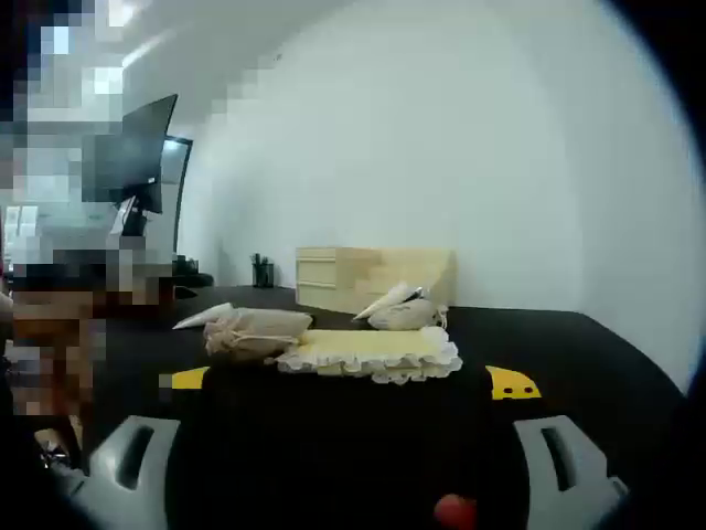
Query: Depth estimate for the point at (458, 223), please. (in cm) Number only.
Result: 57.5
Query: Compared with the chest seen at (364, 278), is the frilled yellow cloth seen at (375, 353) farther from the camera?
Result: nope
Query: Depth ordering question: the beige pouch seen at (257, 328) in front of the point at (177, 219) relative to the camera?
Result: yep
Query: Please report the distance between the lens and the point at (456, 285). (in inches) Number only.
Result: 22.8
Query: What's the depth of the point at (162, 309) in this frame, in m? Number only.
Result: 0.384
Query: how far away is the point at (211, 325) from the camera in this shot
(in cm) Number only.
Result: 19.2
